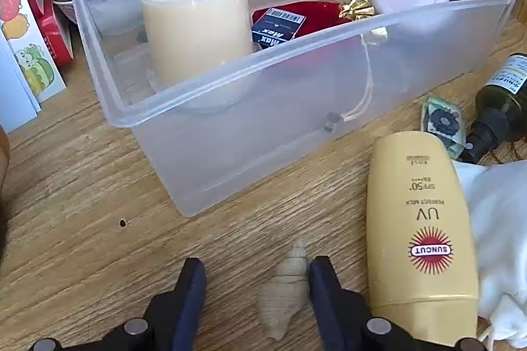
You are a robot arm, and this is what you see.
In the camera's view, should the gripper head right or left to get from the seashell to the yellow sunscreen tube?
right

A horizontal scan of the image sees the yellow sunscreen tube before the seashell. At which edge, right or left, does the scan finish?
left

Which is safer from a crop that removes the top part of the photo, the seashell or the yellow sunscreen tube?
the seashell

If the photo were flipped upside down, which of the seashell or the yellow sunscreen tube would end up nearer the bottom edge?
the yellow sunscreen tube

